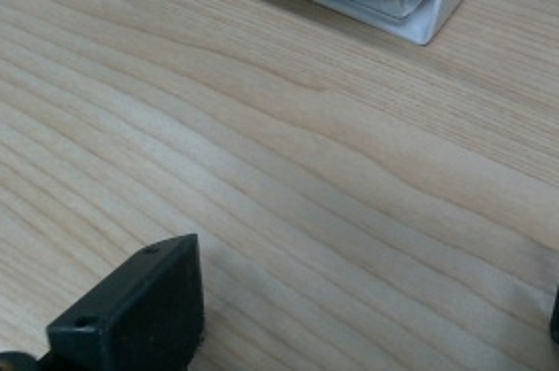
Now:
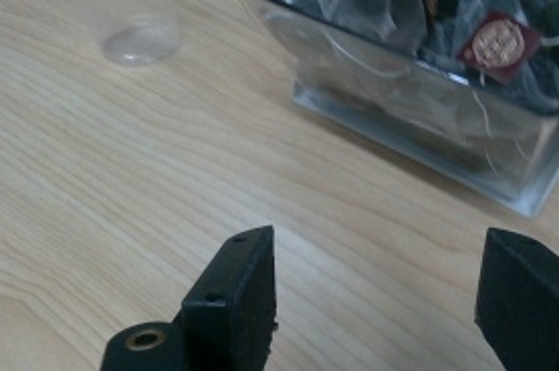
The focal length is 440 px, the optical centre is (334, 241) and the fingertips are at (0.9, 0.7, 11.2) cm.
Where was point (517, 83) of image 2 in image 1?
out of view
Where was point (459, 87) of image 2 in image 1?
out of view
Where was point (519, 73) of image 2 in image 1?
out of view
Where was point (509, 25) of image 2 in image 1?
out of view
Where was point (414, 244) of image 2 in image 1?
[266, 86]
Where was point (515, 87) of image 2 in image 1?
out of view
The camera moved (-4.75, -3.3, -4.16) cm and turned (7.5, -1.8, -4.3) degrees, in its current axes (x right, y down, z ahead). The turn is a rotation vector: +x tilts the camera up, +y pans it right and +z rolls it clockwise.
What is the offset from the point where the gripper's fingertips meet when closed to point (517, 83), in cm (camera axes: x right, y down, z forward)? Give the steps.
Same point in image 1: out of view, so can't triangulate
Estimated depth ≈ 13.7 cm
Right of the camera = (x - centre x) * depth / focal length = (517 - 334) * 13.7 / 440 = 5.7 cm
Down from the camera = (y - centre y) * depth / focal length = (83 - 241) * 13.7 / 440 = -4.9 cm
From the fingertips = (right, down, depth) - fingertips = (5.7, -4.9, 13.7) - (0.9, 0.7, 11.2) = (4.8, -5.6, 2.5) cm
If I closed now, would that point be between the fingertips? no
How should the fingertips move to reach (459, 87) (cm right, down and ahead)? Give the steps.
Same point in image 1: out of view, so can't triangulate
Estimated depth ≈ 14.6 cm
Right of the camera = (x - centre x) * depth / focal length = (459 - 334) * 14.6 / 440 = 4.1 cm
Down from the camera = (y - centre y) * depth / focal length = (87 - 241) * 14.6 / 440 = -5.1 cm
From the fingertips = (right, down, depth) - fingertips = (4.1, -5.1, 14.6) - (0.9, 0.7, 11.2) = (3.2, -5.8, 3.4) cm
If I closed now, would that point be between the fingertips? no
